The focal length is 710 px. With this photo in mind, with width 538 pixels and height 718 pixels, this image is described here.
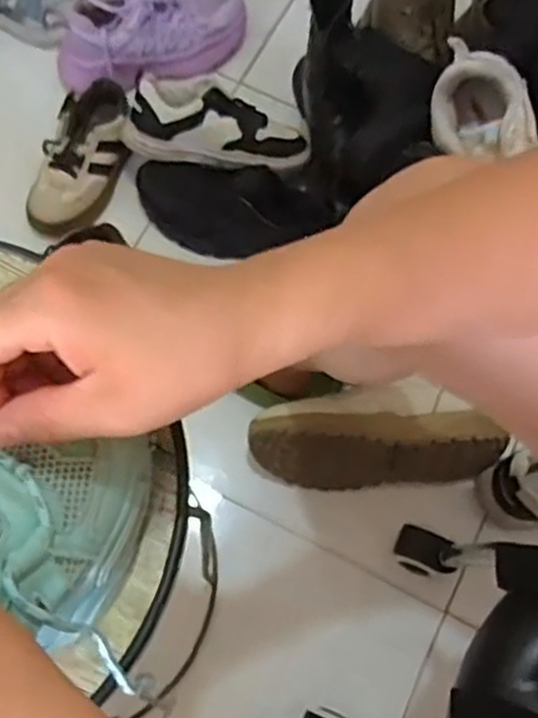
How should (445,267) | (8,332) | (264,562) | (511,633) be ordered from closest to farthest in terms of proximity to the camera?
(8,332), (445,267), (511,633), (264,562)

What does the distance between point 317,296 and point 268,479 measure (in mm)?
524

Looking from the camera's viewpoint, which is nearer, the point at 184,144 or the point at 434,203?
the point at 434,203

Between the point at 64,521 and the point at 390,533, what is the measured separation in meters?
0.544

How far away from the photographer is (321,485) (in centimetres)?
77.3

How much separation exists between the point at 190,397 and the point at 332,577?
54.6 cm

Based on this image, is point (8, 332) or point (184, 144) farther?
point (184, 144)

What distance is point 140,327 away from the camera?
25.8 centimetres

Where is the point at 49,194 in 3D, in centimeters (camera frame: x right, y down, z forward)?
(-26.0, -19.2, 83.6)

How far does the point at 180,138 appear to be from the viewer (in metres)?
0.833

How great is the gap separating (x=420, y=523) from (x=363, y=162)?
1.353 ft

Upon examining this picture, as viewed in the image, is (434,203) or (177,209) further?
(177,209)

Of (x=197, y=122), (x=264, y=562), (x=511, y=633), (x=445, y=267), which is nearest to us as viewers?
(x=445, y=267)

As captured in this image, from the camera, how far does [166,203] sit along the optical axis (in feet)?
2.771

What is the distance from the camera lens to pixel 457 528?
77.5cm

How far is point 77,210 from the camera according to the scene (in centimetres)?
84.5

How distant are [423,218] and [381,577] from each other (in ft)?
1.712

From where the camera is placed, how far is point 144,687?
2.224 feet

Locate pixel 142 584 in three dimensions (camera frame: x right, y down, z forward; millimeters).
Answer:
(-62, 109, 335)

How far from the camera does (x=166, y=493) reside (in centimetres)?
35.3

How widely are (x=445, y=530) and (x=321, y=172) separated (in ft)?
1.439

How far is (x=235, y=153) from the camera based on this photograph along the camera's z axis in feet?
2.777

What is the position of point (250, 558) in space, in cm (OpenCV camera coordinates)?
(-2.1, 21.5, 75.1)
